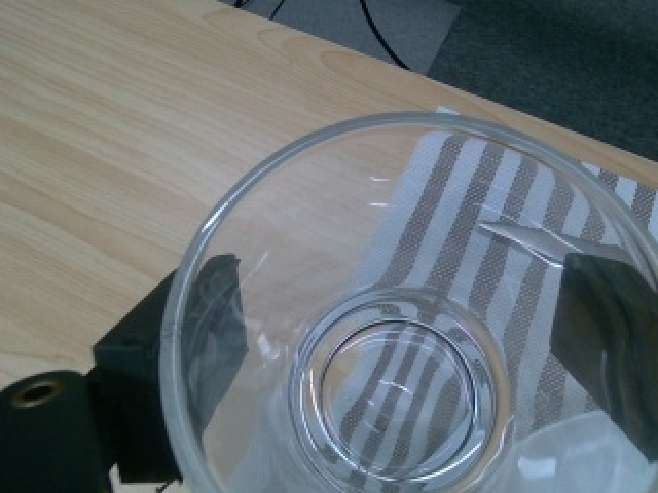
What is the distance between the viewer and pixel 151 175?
27.4 cm

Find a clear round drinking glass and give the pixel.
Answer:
(430, 339)

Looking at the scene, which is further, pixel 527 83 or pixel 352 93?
pixel 527 83

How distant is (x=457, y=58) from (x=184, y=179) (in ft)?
3.46

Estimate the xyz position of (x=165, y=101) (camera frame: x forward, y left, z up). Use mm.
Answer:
(294, 104, 93)

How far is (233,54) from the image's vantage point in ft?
1.00

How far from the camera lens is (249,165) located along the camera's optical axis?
10.74 inches

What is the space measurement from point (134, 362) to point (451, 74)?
46.82 inches

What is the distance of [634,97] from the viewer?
3.500 feet

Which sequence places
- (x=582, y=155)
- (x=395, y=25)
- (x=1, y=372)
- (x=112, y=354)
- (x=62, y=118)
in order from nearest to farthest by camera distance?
(x=112, y=354)
(x=1, y=372)
(x=582, y=155)
(x=62, y=118)
(x=395, y=25)

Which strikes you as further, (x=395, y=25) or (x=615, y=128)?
(x=395, y=25)

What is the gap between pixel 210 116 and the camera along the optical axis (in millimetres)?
288

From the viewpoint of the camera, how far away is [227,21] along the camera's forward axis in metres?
0.32

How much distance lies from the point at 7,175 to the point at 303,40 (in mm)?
203

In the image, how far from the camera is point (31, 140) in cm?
28.9

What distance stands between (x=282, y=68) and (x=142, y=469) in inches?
10.83

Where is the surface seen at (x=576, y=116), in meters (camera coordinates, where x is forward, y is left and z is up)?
(1.057, -0.613, 0.323)

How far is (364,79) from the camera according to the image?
0.29 m
